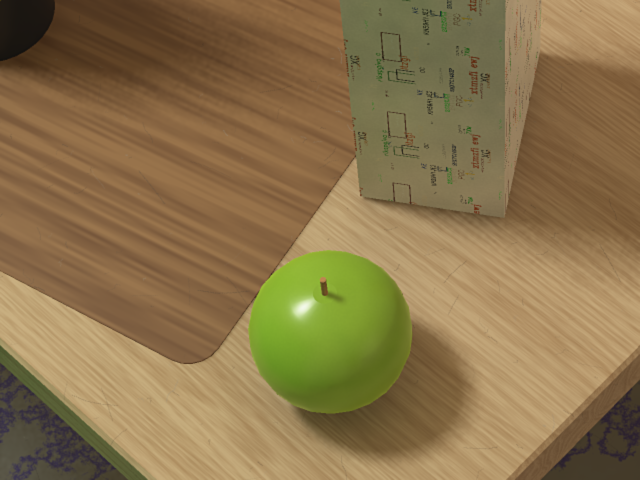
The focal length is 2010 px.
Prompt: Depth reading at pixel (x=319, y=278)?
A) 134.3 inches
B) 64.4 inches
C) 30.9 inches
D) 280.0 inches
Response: C

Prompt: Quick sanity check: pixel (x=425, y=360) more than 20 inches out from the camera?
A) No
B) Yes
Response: B

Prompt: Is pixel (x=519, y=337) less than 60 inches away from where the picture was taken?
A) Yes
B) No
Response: A

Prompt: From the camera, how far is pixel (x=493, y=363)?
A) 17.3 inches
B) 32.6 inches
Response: B

